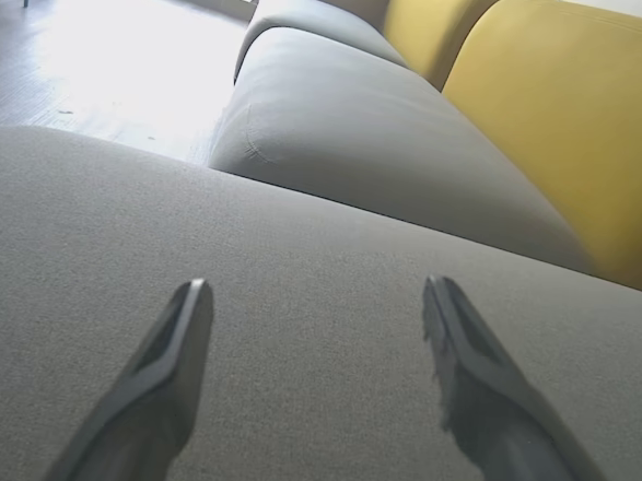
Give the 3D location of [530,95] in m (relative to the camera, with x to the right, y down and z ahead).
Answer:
(0.437, -0.304, 1.098)

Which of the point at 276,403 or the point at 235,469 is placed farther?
the point at 276,403

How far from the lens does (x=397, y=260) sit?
1.424 feet

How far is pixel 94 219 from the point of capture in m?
0.356

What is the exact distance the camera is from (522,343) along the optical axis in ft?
1.269

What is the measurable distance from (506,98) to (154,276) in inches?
41.92

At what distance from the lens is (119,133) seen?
1.309m

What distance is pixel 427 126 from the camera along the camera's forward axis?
0.947 meters

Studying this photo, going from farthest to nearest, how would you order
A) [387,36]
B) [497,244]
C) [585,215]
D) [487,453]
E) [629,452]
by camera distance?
[387,36]
[585,215]
[497,244]
[629,452]
[487,453]

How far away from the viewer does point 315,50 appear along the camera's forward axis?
48.30 inches

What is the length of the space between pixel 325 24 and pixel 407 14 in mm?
581

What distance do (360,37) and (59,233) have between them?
1455 mm

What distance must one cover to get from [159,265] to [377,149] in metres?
0.483

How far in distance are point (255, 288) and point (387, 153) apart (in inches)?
18.15

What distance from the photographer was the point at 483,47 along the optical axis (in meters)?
1.372

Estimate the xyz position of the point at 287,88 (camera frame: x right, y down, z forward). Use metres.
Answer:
(-0.058, -0.261, 0.892)

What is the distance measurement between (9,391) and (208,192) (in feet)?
0.786

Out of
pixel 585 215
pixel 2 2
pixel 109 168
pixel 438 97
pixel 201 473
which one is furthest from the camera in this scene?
pixel 2 2

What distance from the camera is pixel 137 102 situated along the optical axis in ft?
4.960

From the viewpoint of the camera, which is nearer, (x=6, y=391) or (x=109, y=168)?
(x=6, y=391)

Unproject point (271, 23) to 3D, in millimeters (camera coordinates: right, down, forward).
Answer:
(-156, -688, 1638)

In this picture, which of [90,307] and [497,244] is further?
[497,244]

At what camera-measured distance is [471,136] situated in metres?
1.014
